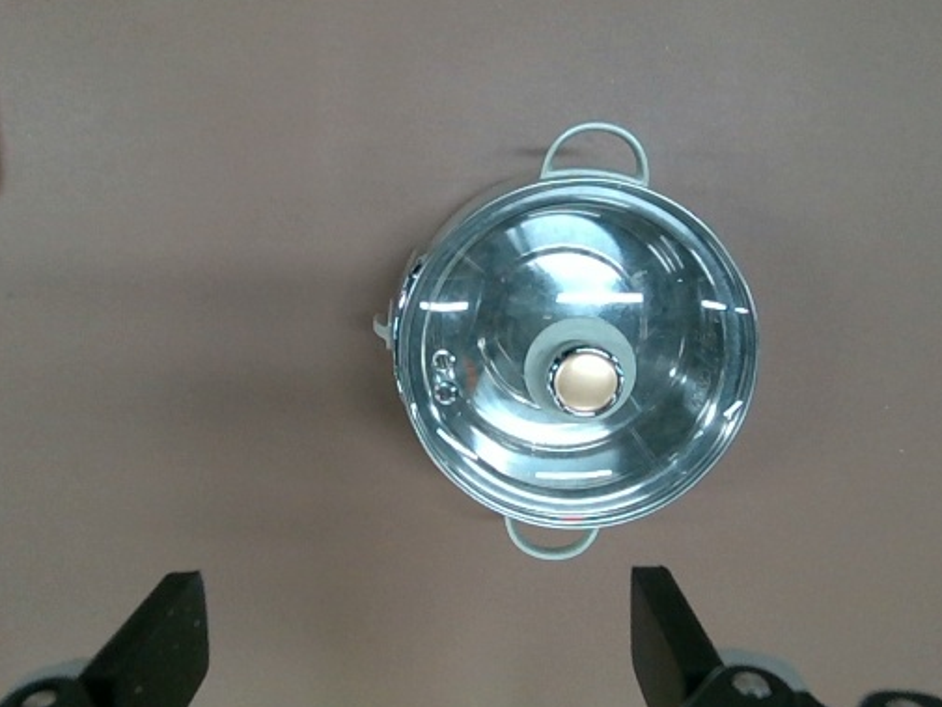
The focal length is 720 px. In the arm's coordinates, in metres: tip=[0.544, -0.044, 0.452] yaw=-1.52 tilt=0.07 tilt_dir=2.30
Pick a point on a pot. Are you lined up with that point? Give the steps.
Pot: pixel (567, 332)
Spot straight below the gripper: (476, 311)
Error right in the picture ≈ 0.060 m
Error up in the picture ≈ 0.003 m
Picture right, in the arm's axes = (cos(yaw), sin(yaw)) = (cos(-1.52), sin(-1.52)) = (0.051, -0.999)
Picture up, in the arm's axes = (-sin(yaw), cos(yaw)) = (0.999, 0.051)
Move = error right * picture right + error up * picture up = 0.060 * (0.051, -0.999) + 0.003 * (0.999, 0.051) = (0.006, -0.060) m
Target = tip + move = (0.544, -0.044) + (0.006, -0.060) = (0.550, -0.104) m
Distance to move = sqrt(0.006^2 + (-0.060)^2) = 0.060 m
Lined up (within 0.02 m)? 0.060 >= 0.02, so no
